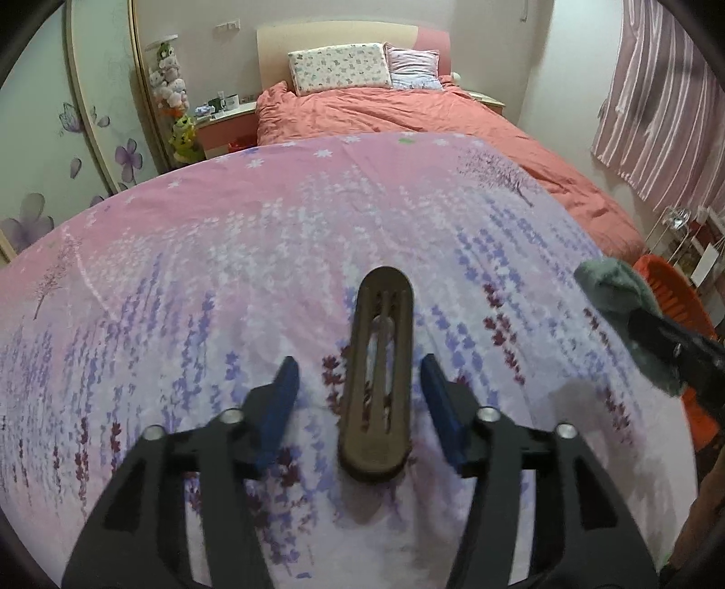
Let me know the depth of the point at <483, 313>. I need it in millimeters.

160 millimeters

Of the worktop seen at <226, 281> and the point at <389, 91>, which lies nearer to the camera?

the worktop seen at <226, 281>

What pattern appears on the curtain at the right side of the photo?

The curtain has a pattern of vertical stripes.

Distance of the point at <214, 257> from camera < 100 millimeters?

nope

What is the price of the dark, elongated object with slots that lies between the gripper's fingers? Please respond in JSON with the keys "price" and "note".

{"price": null, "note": "The price cannot be determined from the photo."}

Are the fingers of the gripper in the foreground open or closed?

They are open.

